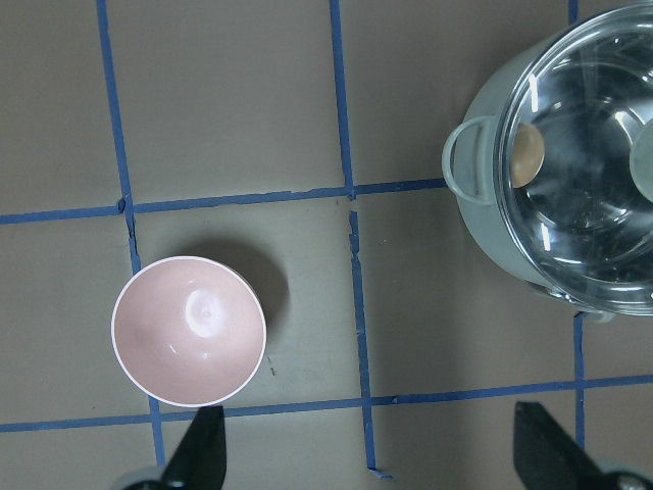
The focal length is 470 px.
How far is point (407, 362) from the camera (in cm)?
53.0
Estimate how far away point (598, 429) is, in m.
0.539
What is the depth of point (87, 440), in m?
0.543
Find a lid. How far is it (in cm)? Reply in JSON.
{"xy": [574, 145], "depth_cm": 46.6}
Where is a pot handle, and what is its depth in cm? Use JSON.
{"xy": [484, 121], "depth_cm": 38.4}
